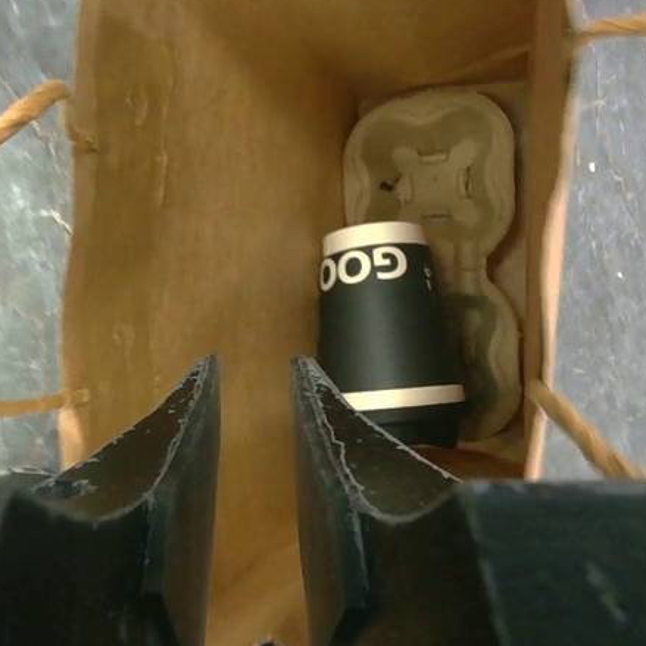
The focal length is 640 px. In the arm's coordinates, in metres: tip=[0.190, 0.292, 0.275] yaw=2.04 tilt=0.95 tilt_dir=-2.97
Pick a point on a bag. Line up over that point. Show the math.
Bag: at (249, 38)
Spot straight below the gripper: (166, 344)
Error right in the picture ≈ 0.041 m
Error up in the picture ≈ 0.128 m
Picture right, in the arm's axes = (cos(yaw), sin(yaw)) = (cos(2.04), sin(2.04)) = (-0.452, 0.892)
Picture up, in the arm's axes = (-sin(yaw), cos(yaw)) = (-0.892, -0.452)
Move = error right × picture right + error up × picture up = 0.041 × (-0.452, 0.892) + 0.128 × (-0.892, -0.452) = (-0.133, -0.021) m
Goal = tip + move = (0.190, 0.292) + (-0.133, -0.021) = (0.057, 0.271) m
Distance to move = √((-0.133)² + (-0.021)²) = 0.135 m
Lined up before moving (within 0.02 m)? 0.135 ≥ 0.02, so no
